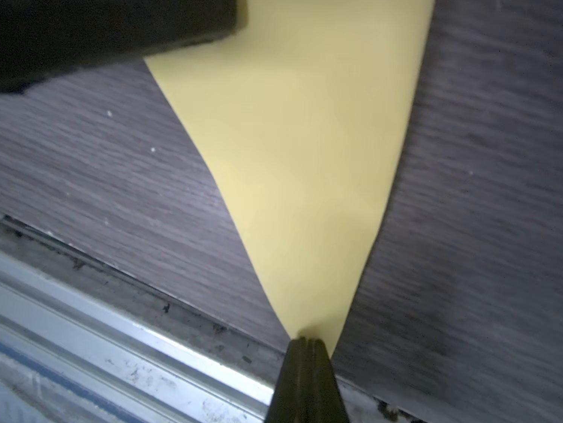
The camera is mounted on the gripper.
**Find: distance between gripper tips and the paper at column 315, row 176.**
6.2 cm.

